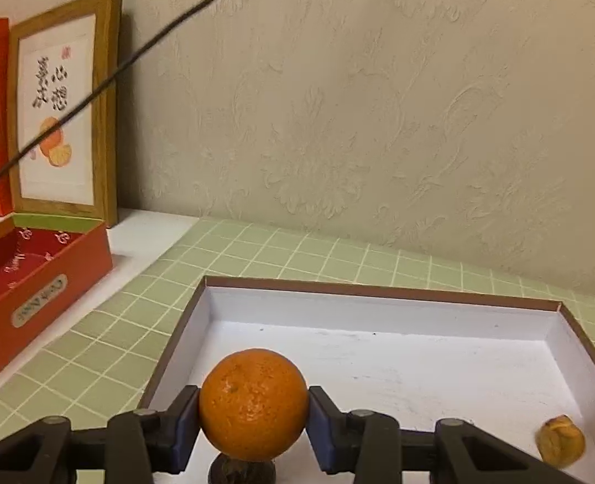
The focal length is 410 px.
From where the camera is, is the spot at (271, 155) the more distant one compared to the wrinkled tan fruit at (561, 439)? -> Yes.
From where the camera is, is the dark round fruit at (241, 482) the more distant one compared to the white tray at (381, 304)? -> No.
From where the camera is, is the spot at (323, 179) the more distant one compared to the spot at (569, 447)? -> Yes.
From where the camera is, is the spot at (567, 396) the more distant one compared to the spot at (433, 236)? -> No.
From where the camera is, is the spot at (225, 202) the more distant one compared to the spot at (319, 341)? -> Yes.
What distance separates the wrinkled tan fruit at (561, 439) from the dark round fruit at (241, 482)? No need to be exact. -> 0.20 m.
